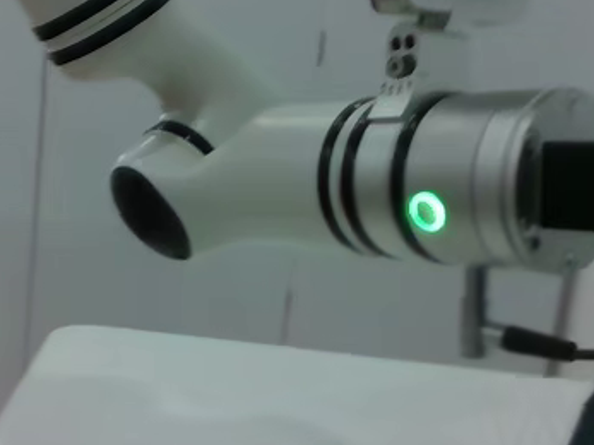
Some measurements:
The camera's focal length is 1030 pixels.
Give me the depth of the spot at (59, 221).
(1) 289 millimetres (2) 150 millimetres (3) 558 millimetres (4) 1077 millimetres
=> (4) 1077 millimetres
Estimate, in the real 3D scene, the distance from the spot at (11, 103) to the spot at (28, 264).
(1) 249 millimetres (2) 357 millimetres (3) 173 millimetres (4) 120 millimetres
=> (3) 173 millimetres
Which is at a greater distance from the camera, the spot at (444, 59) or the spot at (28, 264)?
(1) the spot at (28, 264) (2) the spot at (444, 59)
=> (1) the spot at (28, 264)
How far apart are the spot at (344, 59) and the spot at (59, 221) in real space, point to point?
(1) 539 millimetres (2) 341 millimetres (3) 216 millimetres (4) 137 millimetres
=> (2) 341 millimetres
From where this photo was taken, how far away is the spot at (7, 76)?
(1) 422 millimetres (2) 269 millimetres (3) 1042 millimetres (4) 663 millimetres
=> (3) 1042 millimetres
